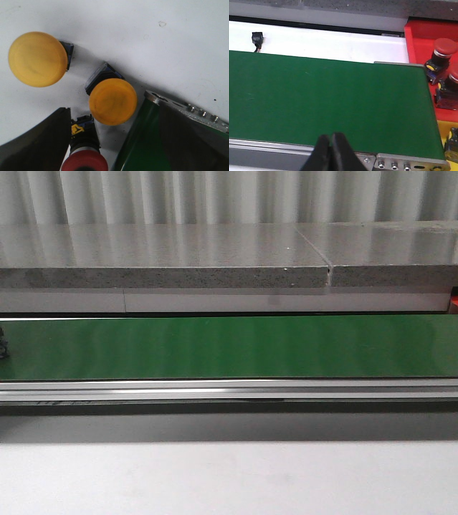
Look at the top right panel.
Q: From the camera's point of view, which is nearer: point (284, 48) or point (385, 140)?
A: Point (385, 140)
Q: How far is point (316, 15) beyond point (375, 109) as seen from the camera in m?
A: 0.210 meters
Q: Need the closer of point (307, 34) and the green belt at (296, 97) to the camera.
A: The green belt at (296, 97)
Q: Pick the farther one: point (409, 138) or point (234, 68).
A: Point (234, 68)
